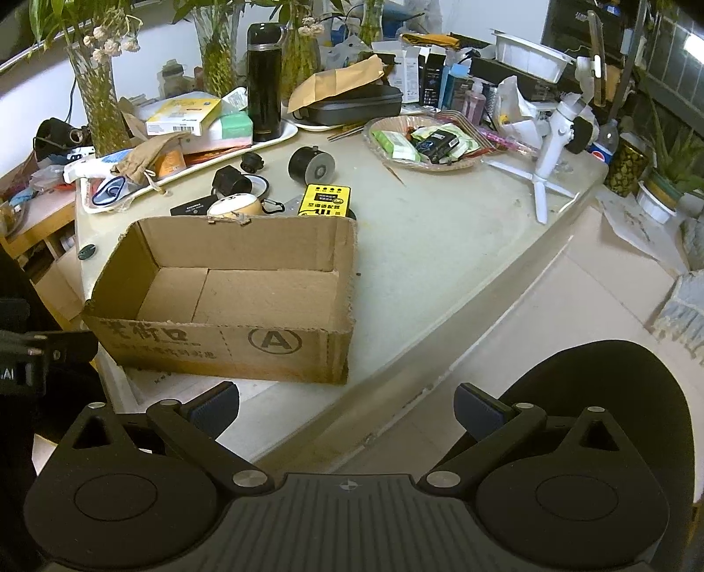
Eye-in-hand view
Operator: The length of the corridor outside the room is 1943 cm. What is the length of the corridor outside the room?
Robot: The corridor outside the room is 1943 cm long.
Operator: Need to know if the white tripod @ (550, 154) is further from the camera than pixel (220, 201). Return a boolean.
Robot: True
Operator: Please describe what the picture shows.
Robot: The picture shows a cluttered pale table holding an open cardboard box, vases of plants, a flask, a tripod and various small items, with a black two-fingered gripper in the foreground.
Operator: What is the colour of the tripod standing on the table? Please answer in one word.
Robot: White
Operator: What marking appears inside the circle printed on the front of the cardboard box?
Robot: The letter A
